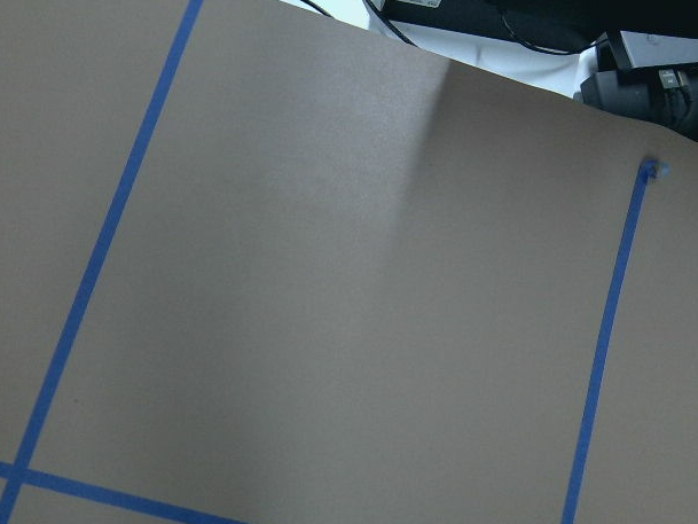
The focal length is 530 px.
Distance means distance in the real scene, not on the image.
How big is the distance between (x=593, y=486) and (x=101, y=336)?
0.39m

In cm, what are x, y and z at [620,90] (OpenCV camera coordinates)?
(27.6, -17.5, 53.4)

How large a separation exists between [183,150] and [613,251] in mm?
361

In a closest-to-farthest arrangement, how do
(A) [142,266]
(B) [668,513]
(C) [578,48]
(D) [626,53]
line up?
(A) [142,266] → (B) [668,513] → (D) [626,53] → (C) [578,48]

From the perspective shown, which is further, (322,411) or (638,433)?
(638,433)

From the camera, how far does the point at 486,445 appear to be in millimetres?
411

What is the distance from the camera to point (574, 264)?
439 mm

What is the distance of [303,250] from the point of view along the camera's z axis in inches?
16.23

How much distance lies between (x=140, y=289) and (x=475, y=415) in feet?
0.89

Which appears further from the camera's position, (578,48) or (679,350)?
(578,48)

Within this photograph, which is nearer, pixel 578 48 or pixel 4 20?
pixel 4 20

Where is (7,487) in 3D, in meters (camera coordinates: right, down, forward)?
(-0.235, 0.156, 0.367)

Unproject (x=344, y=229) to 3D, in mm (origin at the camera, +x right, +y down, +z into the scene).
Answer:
(-4, -25, 419)

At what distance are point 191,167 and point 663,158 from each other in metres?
0.40

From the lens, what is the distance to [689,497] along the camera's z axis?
426 mm

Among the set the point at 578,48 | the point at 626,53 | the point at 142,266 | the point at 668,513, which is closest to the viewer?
the point at 142,266

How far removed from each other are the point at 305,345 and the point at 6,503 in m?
0.23

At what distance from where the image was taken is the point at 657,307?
0.44 m

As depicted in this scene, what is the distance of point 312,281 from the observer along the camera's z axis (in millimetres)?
410

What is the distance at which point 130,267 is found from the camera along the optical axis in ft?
1.29

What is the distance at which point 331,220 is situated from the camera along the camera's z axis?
0.42m

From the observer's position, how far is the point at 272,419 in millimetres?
394

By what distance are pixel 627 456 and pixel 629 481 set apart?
0.73 inches
